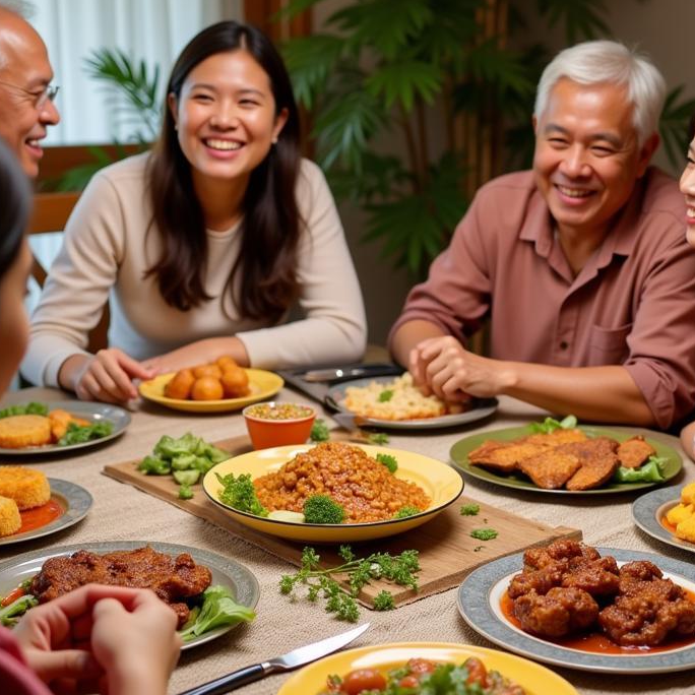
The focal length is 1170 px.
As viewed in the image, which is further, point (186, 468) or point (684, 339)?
point (684, 339)

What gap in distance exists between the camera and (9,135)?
242 centimetres

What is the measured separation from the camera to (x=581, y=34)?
434 cm

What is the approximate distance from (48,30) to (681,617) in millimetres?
3235

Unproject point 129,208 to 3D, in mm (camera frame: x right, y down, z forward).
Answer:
(-524, -333, 2808)

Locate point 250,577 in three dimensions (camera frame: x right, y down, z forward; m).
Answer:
(-0.12, 0.28, 1.42)

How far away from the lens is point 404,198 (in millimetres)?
4117

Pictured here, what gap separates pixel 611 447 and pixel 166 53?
2.80 m

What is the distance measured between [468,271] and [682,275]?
0.57 metres

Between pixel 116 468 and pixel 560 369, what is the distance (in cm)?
88

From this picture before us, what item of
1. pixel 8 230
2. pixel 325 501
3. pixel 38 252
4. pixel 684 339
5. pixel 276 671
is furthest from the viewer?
pixel 38 252

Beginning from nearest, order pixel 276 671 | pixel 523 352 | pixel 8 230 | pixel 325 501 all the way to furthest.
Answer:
pixel 8 230 → pixel 276 671 → pixel 325 501 → pixel 523 352

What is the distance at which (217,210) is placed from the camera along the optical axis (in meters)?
2.96

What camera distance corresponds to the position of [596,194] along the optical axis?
8.31 ft

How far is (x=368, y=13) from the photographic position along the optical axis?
379 centimetres

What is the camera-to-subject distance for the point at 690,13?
4.20 metres

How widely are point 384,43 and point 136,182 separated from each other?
1.18m

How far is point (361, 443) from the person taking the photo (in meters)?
2.05

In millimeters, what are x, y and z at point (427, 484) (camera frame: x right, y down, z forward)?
(119, 203, 1751)

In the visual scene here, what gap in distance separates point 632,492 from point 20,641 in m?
1.06

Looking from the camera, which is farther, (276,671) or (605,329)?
(605,329)

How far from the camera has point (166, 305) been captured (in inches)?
113
